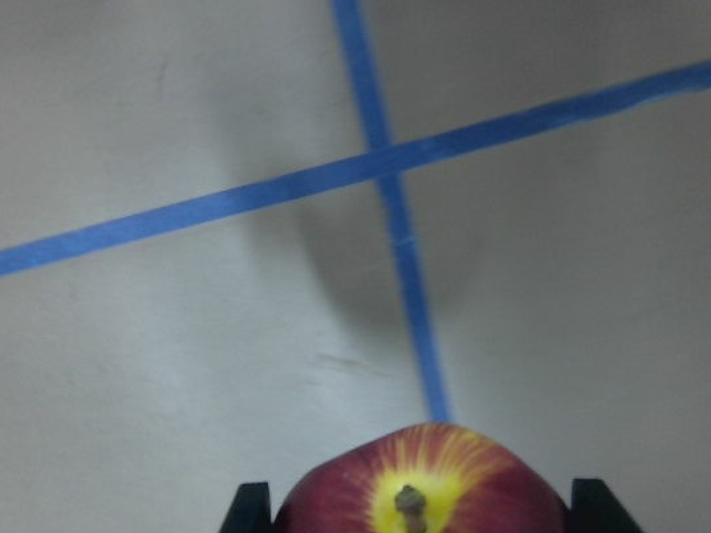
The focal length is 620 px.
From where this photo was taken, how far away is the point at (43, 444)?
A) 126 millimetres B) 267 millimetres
B
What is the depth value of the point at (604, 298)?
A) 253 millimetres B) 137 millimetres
A
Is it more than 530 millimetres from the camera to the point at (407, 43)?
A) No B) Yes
A
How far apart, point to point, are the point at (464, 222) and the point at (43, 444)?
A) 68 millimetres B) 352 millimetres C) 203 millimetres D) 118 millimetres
C
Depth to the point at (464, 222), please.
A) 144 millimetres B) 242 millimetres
B
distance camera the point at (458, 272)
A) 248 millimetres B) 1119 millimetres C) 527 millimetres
A
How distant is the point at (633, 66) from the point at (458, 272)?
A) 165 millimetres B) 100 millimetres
B
